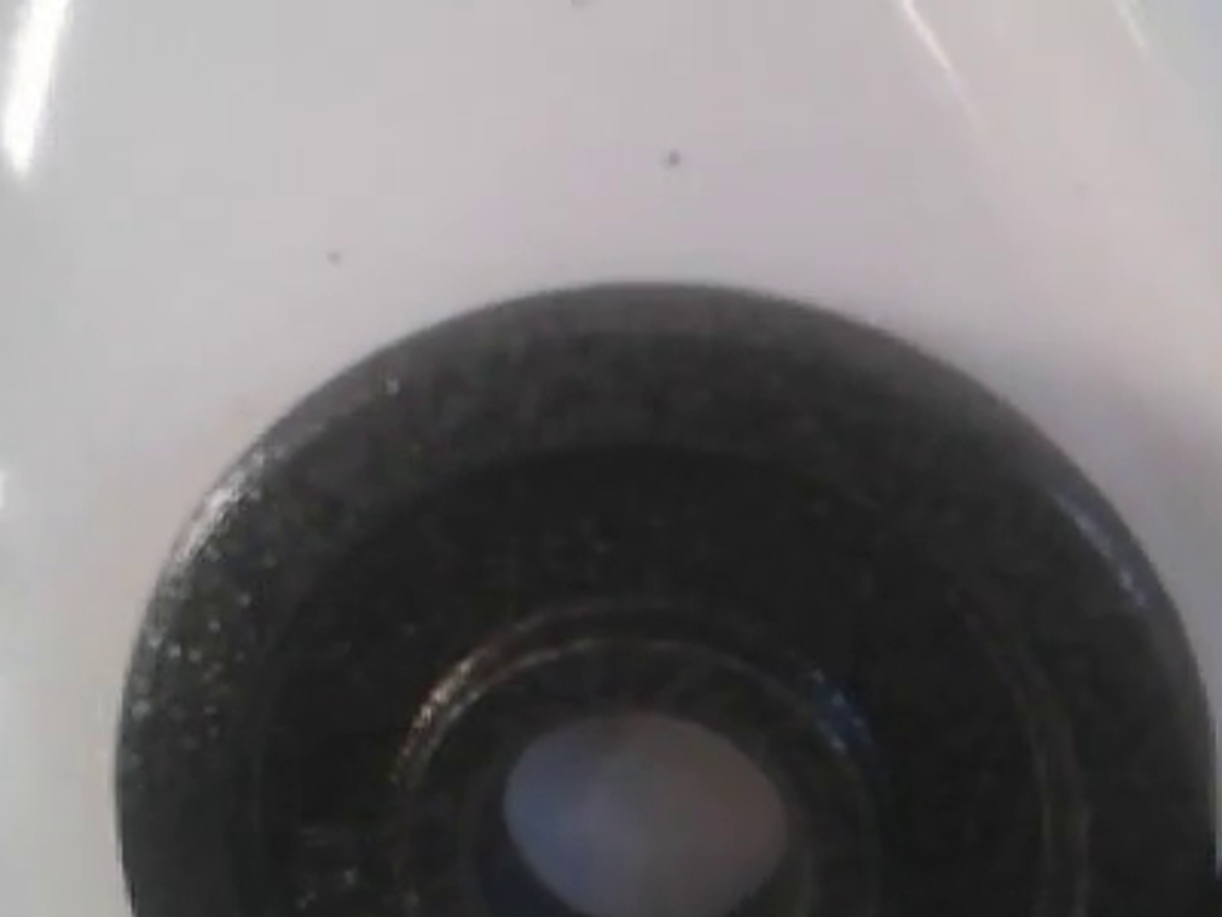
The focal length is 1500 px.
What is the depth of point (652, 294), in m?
0.114
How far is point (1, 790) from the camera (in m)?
0.152
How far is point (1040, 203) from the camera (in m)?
0.126
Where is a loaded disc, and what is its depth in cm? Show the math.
Pixel: (725, 518)
Edges: (120, 799), (1211, 799)
Span in the image = 1211 - 120 = 1091 px
Actual span: about 8.6 cm
Depth = focal length * actual span / span in the image = 1500 * 8.6 / 1091 = 11.8 cm
